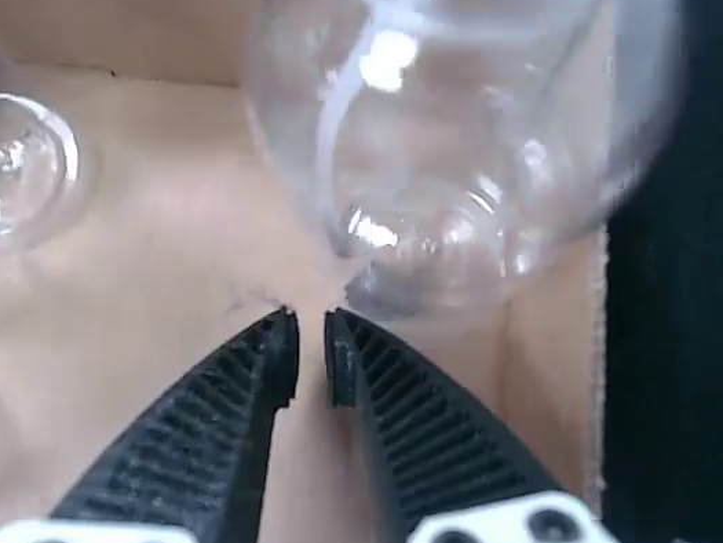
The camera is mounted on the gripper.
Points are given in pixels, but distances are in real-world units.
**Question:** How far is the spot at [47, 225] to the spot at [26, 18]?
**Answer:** Estimated: 48 millimeters.

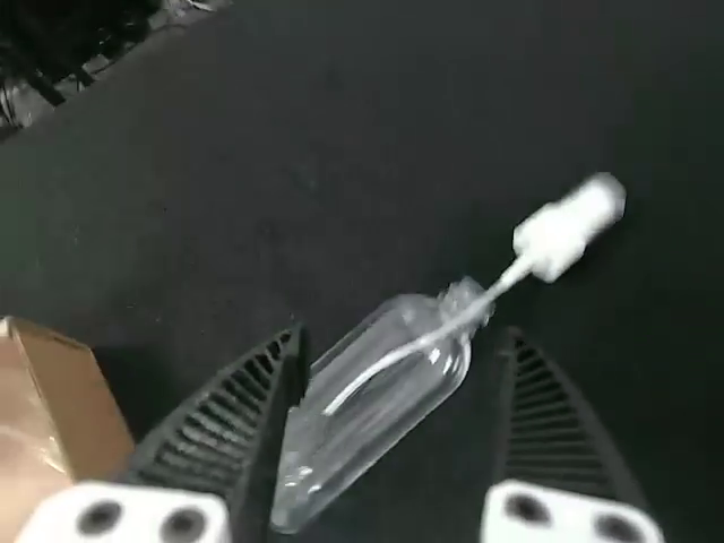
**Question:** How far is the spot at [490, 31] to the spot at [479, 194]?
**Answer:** Estimated: 97 millimeters.

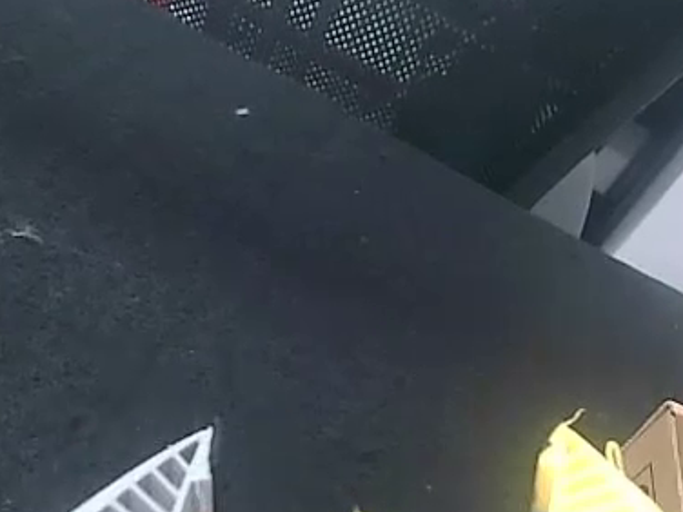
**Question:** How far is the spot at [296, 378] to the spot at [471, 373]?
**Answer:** Estimated: 87 millimeters.

